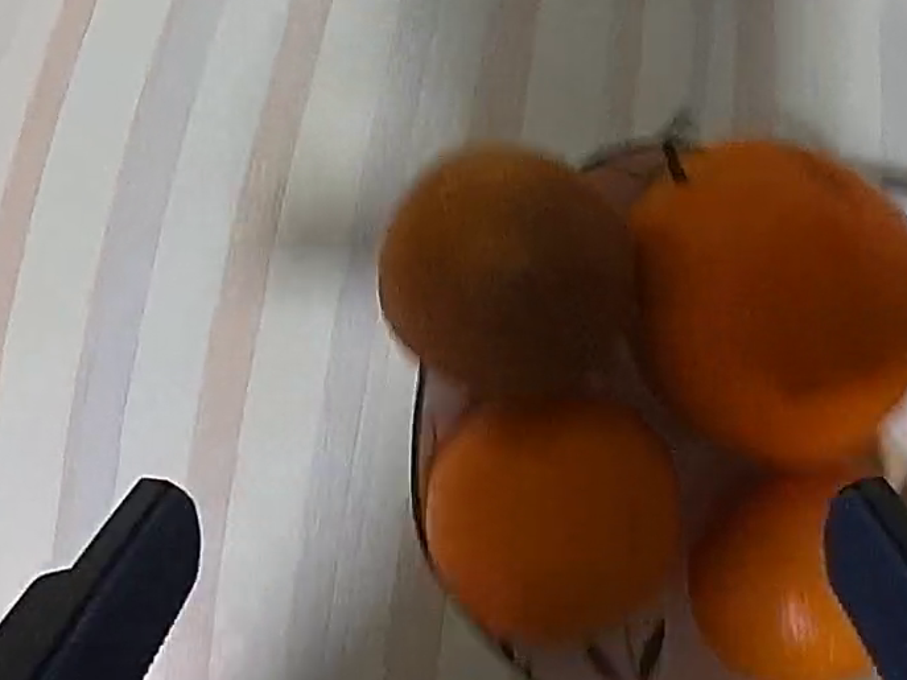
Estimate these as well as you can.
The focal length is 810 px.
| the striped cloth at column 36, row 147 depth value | 0.22 m. |
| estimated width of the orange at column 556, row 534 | 0.06 m. |
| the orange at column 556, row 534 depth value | 0.16 m. |
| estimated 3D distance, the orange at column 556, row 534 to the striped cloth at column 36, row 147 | 0.19 m. |
